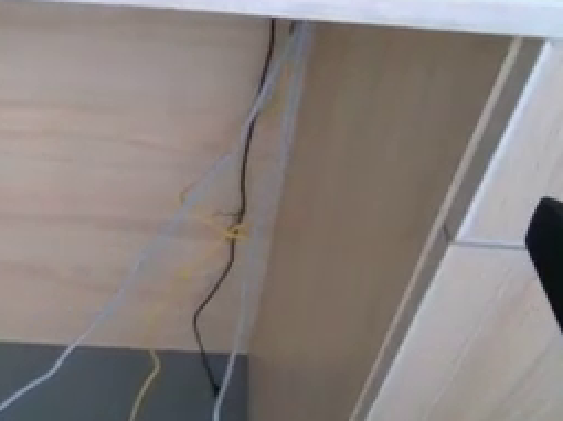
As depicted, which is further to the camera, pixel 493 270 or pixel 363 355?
pixel 363 355

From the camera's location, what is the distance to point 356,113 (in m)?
0.598

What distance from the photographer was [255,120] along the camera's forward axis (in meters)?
0.861

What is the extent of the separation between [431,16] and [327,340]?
14.54 inches

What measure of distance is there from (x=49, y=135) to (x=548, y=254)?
806mm

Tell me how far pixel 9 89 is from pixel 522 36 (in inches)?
24.62

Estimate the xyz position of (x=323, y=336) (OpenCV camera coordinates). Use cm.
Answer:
(3.6, 11.7, 66.9)

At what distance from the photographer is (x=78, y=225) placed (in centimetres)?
96.9

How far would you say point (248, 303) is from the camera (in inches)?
43.06

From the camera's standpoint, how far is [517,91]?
36.8 cm

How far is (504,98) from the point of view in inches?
14.84

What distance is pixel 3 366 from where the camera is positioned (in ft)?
3.645

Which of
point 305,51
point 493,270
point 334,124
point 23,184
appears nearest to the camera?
point 493,270

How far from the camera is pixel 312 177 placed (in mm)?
749

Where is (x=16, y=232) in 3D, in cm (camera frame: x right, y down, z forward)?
(-36.9, 3.2, 97.4)

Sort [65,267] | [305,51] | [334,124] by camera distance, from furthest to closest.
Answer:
[65,267]
[305,51]
[334,124]

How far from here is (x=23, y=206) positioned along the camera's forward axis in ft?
3.088

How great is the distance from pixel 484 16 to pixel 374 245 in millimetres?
225

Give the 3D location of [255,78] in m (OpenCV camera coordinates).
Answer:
(-0.032, -0.146, 0.826)

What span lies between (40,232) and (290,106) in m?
0.394

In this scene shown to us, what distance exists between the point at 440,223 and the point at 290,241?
0.435m

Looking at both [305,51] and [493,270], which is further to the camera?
[305,51]

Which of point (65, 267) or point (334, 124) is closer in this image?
point (334, 124)
